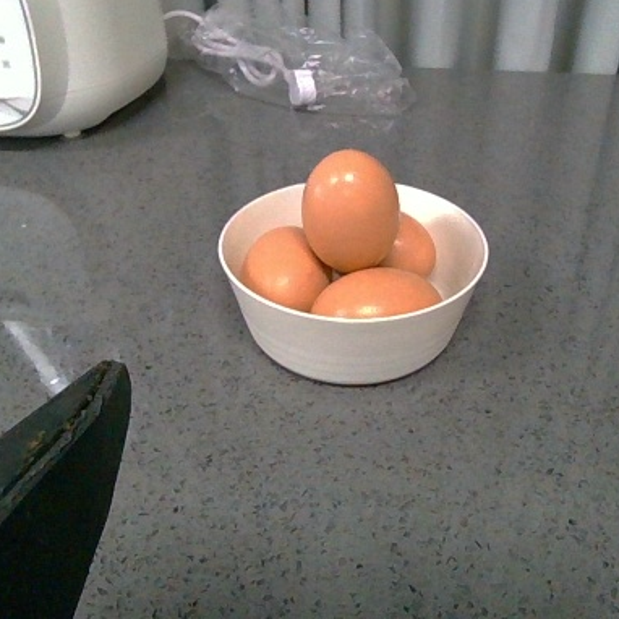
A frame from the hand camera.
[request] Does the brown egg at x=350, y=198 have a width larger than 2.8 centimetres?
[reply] Yes
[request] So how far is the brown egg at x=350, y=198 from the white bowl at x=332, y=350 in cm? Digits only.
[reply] 6.2
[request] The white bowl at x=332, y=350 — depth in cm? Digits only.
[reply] 25.2
